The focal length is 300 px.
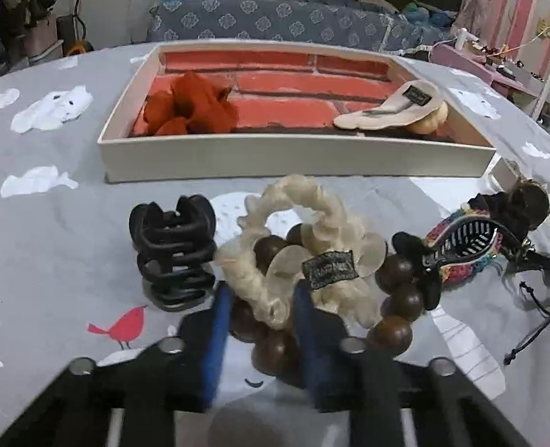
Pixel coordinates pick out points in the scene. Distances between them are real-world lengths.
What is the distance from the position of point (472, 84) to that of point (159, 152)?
0.596 m

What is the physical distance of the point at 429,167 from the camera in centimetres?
22.4

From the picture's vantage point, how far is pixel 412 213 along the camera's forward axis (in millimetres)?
200

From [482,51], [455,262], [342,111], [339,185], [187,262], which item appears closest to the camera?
[187,262]

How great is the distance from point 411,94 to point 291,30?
1.334 metres

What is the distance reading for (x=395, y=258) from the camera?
0.150m

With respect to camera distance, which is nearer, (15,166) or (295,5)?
(15,166)

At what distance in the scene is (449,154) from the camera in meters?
0.215

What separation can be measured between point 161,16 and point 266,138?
4.471 ft

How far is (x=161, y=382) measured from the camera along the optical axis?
0.204 feet

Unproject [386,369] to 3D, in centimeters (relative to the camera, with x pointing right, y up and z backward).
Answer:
(2.9, -3.8, -6.9)

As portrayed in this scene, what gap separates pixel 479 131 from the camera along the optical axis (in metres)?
0.241

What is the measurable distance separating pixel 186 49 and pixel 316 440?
406 mm

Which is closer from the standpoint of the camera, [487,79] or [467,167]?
[467,167]

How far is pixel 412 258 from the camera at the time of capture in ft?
0.486

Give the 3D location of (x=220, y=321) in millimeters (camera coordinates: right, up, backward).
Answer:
(-18, -32, -94)

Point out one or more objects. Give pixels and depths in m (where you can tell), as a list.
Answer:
- cream scrunchie [304,250]: 0.143 m
- wooden bead bracelet [395,301]

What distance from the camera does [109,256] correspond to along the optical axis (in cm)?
15.0
